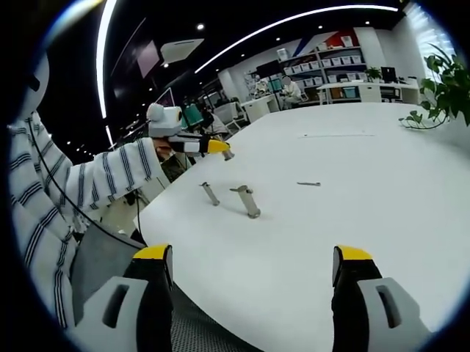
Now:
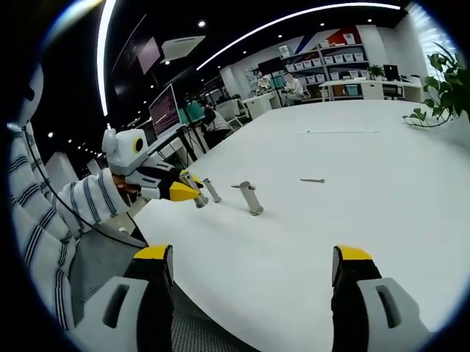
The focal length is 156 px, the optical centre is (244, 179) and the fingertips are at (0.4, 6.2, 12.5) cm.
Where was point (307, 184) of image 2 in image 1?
[304, 187]
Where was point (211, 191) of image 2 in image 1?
[209, 195]
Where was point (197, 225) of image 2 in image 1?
[196, 227]
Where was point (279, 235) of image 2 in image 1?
[276, 236]
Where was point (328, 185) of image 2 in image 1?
[324, 188]
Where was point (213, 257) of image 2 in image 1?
[211, 258]
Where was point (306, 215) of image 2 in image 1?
[303, 217]
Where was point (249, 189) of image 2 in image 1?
[247, 193]
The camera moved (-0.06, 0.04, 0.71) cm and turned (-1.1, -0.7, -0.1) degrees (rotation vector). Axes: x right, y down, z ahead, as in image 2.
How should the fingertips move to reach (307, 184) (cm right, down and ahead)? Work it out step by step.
Same point in image 1: (304, 187)
Lens distortion: small
Without the rotation = (304, 187) rotated by (1.1, 0.7, 0.1) degrees = (306, 184)
Parallax in x = 306 - 307 = -1 px, too small to triangulate
Estimated depth: about 29.9 cm
Right of the camera: about 12.7 cm
Down from the camera: about 0.9 cm
From the fingertips = (right, down, depth) - fingertips = (12.7, 0.9, 29.9) - (0.4, 6.2, 12.5) = (12.3, -5.3, 17.4) cm
Between the fingers? no
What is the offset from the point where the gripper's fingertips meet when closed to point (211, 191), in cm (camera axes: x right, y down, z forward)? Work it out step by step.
Same point in image 1: (209, 195)
Lens distortion: small
Without the rotation = (209, 195) rotated by (1.1, 0.7, 0.1) degrees = (211, 192)
Parallax in y = 192 - 191 = 1 px, too small to triangulate
Estimated depth: about 34.9 cm
Right of the camera: about -7.7 cm
Down from the camera: about 2.8 cm
From the fingertips = (right, down, depth) - fingertips = (-7.7, 2.8, 34.9) - (0.4, 6.2, 12.5) = (-8.1, -3.4, 22.4) cm
Between the fingers? no
